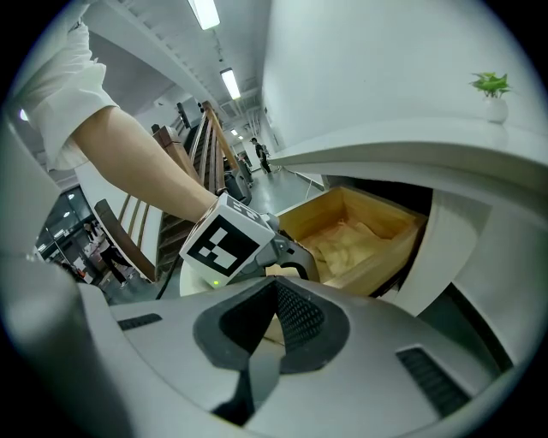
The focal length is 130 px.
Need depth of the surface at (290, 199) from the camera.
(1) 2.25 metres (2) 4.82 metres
1
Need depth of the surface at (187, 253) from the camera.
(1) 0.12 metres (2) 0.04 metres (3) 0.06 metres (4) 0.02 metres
1
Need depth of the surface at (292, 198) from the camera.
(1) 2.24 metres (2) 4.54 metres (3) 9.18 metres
1
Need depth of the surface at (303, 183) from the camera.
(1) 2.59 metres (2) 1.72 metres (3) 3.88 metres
1
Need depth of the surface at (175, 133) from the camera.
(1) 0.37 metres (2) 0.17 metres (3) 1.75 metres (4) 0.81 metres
4
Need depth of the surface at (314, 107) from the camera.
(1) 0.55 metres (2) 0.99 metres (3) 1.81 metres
2
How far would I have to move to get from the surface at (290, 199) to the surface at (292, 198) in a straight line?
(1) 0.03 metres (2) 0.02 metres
1
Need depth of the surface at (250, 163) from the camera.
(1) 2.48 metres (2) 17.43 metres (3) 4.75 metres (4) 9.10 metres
3
